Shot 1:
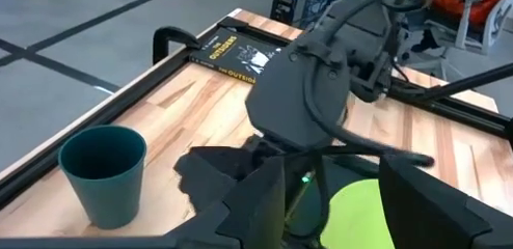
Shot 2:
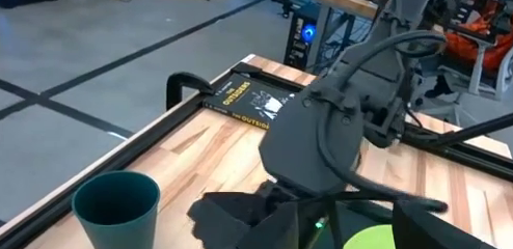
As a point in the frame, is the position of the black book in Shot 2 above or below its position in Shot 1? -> Below
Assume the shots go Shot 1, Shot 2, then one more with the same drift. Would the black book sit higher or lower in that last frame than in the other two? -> Lower
